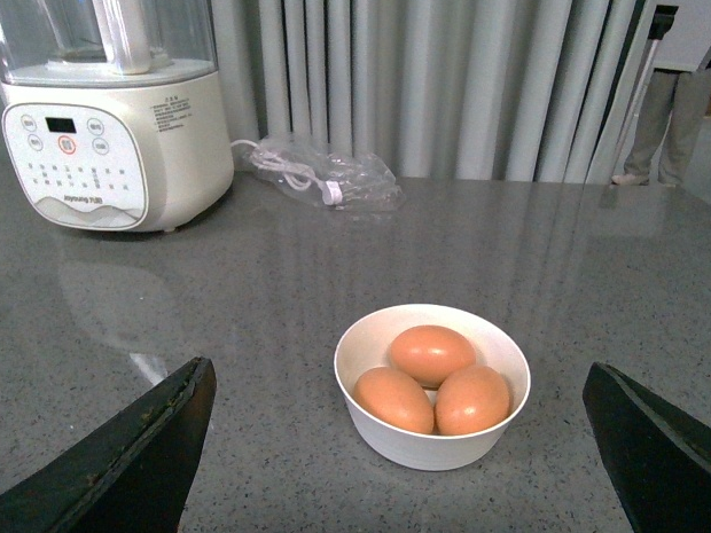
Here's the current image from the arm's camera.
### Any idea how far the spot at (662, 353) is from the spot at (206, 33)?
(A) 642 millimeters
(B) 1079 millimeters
A

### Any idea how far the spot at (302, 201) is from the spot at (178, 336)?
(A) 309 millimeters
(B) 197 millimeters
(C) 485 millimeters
A

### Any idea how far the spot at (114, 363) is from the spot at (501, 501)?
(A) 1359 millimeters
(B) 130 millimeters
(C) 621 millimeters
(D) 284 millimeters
D

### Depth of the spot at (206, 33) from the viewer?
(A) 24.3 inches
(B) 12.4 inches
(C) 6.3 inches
A

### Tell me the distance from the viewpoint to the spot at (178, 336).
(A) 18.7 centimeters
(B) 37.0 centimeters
B

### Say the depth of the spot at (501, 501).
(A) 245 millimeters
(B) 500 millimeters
A

